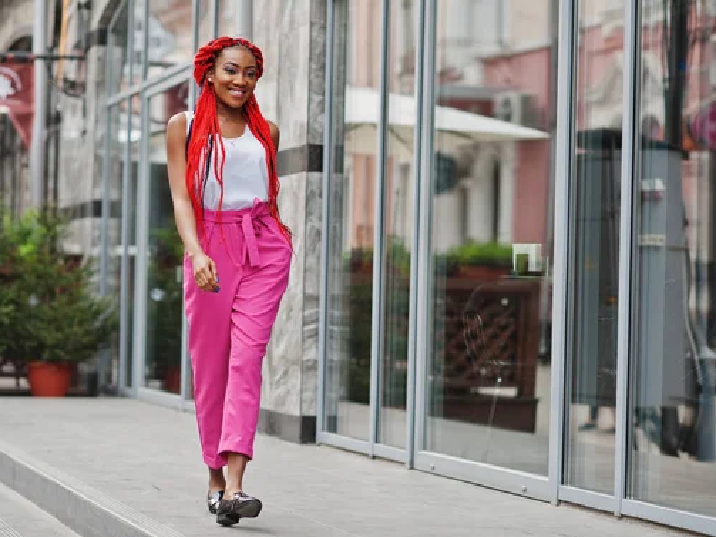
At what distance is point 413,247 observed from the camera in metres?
7.57

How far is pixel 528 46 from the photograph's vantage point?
7419 millimetres

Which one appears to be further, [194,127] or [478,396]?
[478,396]

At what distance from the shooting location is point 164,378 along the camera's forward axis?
39.1 feet

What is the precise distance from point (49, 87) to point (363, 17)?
8482mm

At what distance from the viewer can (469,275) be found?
7.48m

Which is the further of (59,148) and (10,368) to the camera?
(59,148)

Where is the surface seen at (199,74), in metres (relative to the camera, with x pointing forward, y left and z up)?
(5.40, 0.57, 0.69)

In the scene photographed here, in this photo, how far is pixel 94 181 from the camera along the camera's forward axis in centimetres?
1398

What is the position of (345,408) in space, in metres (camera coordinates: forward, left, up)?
(8.37, 0.07, -0.77)

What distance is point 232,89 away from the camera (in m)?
5.33

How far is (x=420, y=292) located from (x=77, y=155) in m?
7.94

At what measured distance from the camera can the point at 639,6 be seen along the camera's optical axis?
19.2ft

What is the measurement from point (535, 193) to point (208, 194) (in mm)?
2330

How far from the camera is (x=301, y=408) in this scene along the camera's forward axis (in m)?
8.56

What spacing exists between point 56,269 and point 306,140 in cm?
493

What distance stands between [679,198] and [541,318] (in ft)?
2.64

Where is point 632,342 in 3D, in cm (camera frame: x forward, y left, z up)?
(582, -106, -29)

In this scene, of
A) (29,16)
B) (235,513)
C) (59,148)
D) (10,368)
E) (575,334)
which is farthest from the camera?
(29,16)

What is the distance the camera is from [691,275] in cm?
682

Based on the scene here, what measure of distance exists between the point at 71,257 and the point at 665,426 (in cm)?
812

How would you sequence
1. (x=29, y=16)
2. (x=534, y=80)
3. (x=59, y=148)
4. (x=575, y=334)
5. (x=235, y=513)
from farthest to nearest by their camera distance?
1. (x=29, y=16)
2. (x=59, y=148)
3. (x=534, y=80)
4. (x=575, y=334)
5. (x=235, y=513)

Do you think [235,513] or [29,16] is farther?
[29,16]
